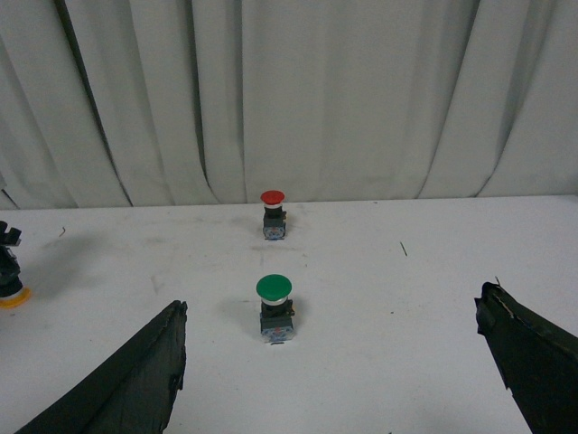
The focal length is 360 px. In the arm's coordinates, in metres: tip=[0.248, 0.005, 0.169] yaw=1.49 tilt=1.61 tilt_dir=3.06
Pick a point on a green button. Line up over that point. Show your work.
Green button: at (274, 287)
Going straight down, the gripper lands: below the image
Gap right in the image ≈ -0.031 m
Gap up in the image ≈ 0.249 m
Image right, in the arm's axes = (cos(yaw), sin(yaw)) = (cos(1.49), sin(1.49)) = (0.081, 0.997)
Image up, in the arm's axes = (-sin(yaw), cos(yaw)) = (-0.997, 0.081)
Move = gap right × image right + gap up × image up = -0.031 × (0.081, 0.997) + 0.249 × (-0.997, 0.081) = (-0.251, -0.011) m
Target = tip + move = (0.248, 0.005) + (-0.251, -0.011) = (-0.003, -0.006) m
Length of the move = √((-0.251)² + (-0.011)²) = 0.251 m
Lined up already (within 0.02 m)? 0.251 ≥ 0.02, so no
